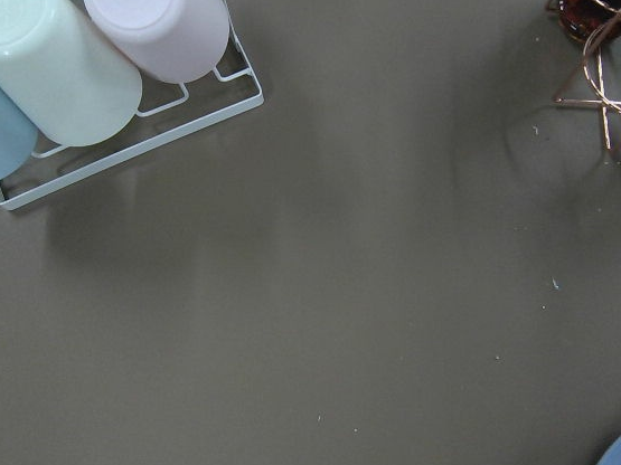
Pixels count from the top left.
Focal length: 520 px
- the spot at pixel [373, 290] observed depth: 39.3 cm.
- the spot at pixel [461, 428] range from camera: 36.5 cm.
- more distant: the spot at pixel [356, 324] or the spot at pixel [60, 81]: The spot at pixel [356, 324].
